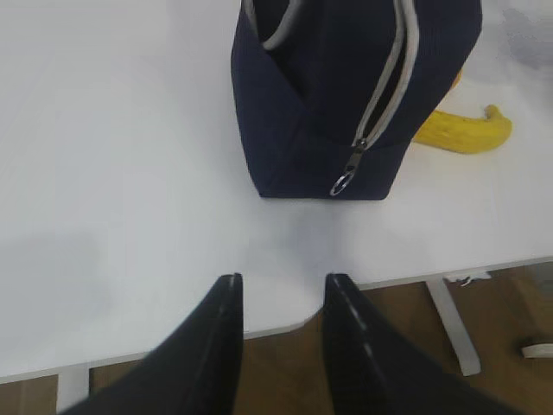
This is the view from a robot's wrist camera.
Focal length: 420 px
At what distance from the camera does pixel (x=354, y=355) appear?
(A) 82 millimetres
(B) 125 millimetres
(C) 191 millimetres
A
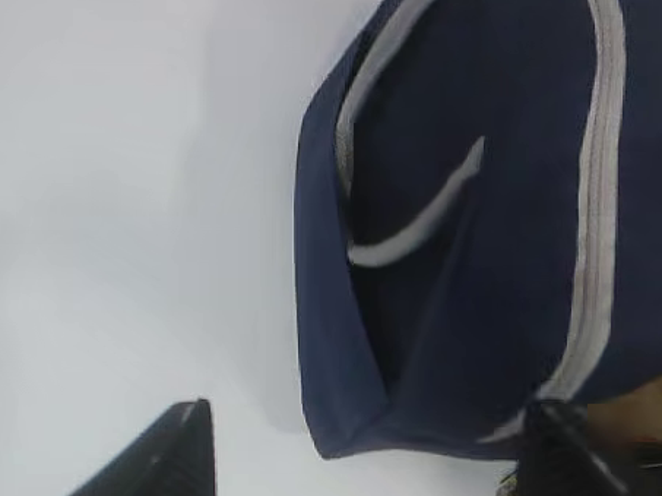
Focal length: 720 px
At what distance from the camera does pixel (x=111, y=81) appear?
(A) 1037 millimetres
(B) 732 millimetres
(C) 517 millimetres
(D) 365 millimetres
C
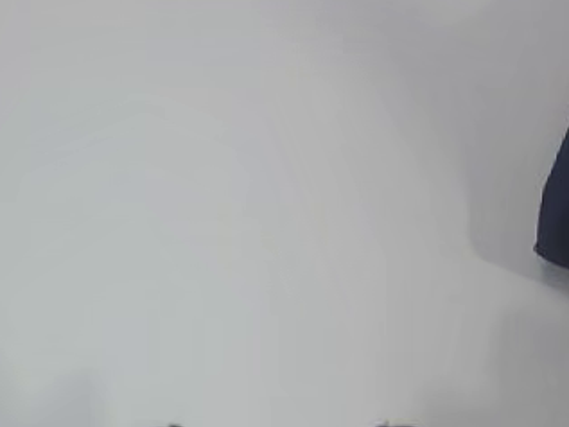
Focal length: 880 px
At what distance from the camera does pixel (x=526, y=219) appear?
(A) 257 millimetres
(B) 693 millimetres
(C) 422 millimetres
C
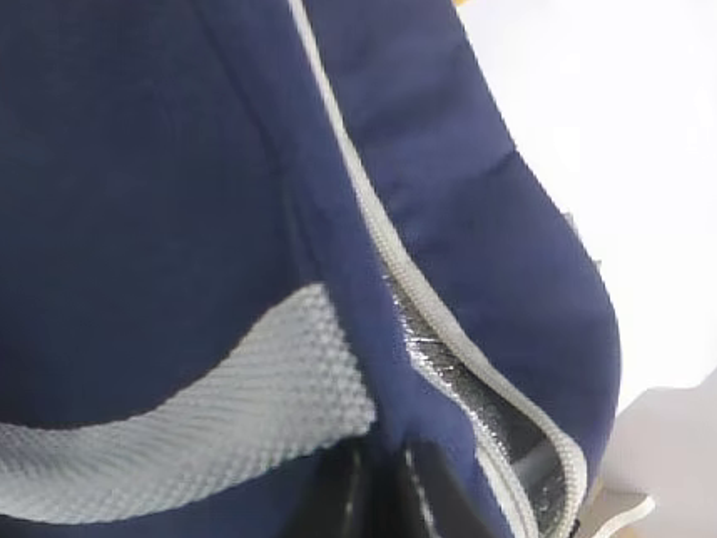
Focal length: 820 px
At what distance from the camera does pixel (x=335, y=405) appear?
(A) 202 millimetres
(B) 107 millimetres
B
